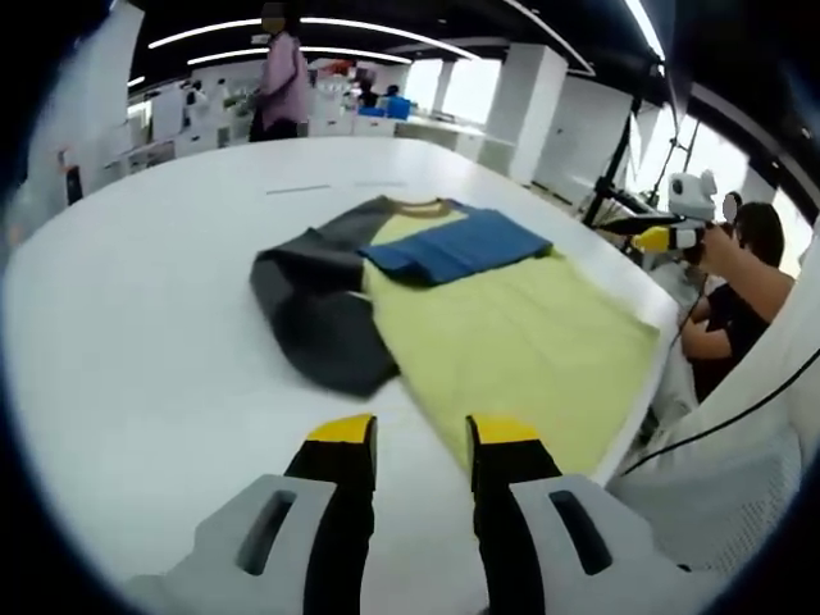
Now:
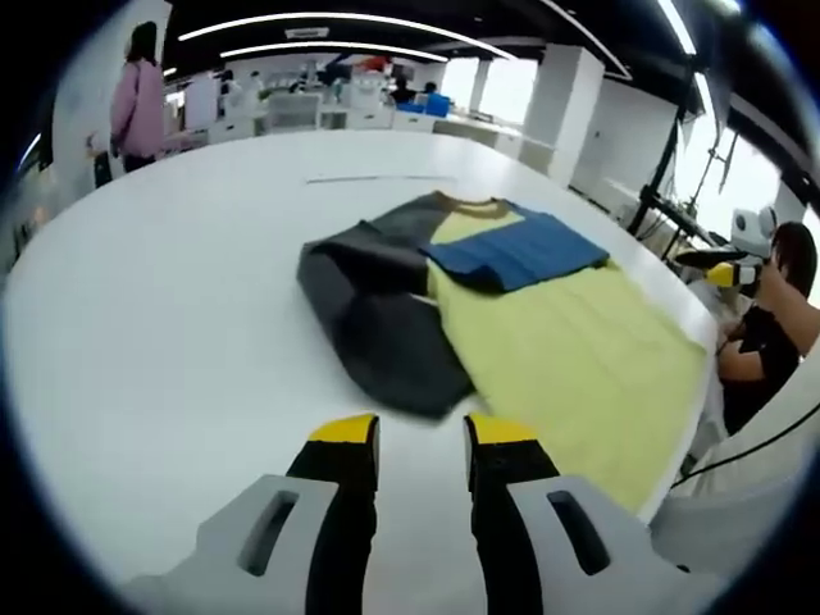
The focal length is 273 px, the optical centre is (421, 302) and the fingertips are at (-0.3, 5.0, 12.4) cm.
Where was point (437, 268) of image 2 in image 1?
[372, 267]
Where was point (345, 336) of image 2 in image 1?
[287, 331]
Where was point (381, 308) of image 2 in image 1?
[317, 305]
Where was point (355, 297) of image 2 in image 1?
[294, 297]
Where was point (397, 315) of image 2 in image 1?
[333, 310]
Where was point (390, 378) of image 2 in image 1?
[325, 364]
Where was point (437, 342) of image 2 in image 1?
[367, 332]
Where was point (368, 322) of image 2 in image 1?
[307, 317]
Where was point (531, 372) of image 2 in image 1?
[457, 356]
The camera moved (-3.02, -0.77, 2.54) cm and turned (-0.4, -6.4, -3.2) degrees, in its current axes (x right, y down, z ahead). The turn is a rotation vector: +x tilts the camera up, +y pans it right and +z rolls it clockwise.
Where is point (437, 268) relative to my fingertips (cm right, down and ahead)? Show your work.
Match in image 1: (372, 267)
Lens distortion: small
Corrected for the turn = (372, 267) rotated by (0.4, 6.4, 3.2) degrees = (405, 264)
Disparity in x = 405 - 437 = -32 px
Pixels from centre = 405 - 421 = -16 px
Depth = (focal length * move right - pixels from centre * move ahead) / disparity = (273 * (-3.02) - (-16) * 2.54) / (-32) = (-824.46 - (-40.64)) / (-32) = -783.82 / (-32) = 24.5 cm
Right of the camera = (x - centre x) * depth / focal length = (437 - 421) * 24.5 / 273 = 1.4 cm
Down from the camera = (y - centre y) * depth / focal length = (268 - 302) * 24.5 / 273 = -3.1 cm
Offset = (right, down, depth) - fingertips = (1.4, -3.1, 24.5) - (-0.3, 5.0, 12.4) = (1.7, -8.1, 12.1) cm
If I closed now, would that point be between the fingertips? no
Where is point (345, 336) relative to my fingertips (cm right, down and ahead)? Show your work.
Match in image 1: (287, 331)
Lens distortion: too large to triangulate
Estimated depth ~ 15.2 cm
Right of the camera ~ -4.4 cm
Down from the camera ~ 2.0 cm
Offset = (right, down, depth) - fingertips = (-4.4, 2.0, 15.2) - (-0.3, 5.0, 12.4) = (-4.1, -3.0, 2.8) cm
If I closed now, would that point be between the fingertips? no
